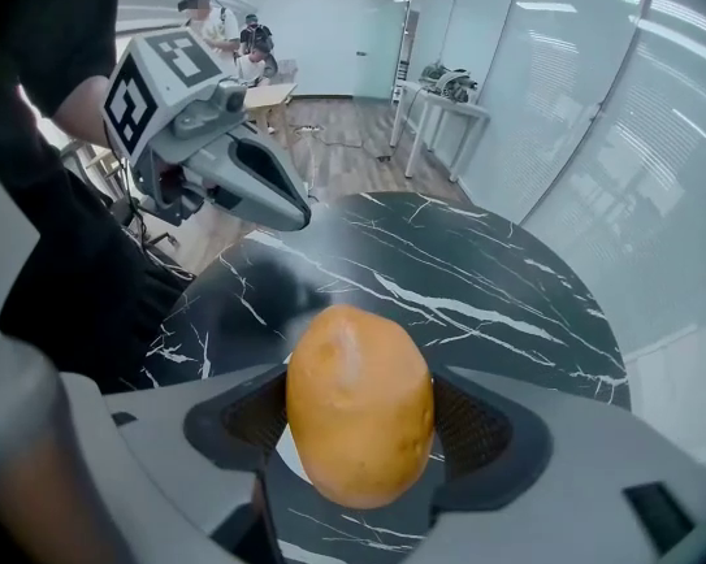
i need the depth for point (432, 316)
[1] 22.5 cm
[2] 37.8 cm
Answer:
1
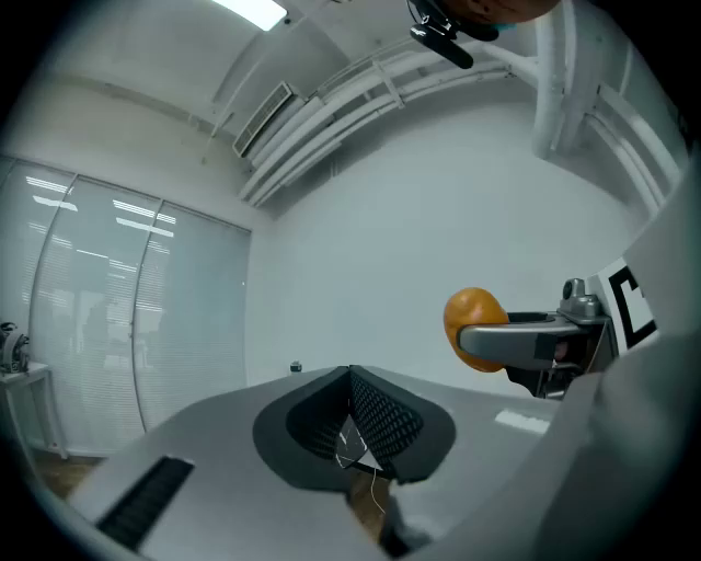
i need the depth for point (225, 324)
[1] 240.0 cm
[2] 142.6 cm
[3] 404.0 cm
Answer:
2
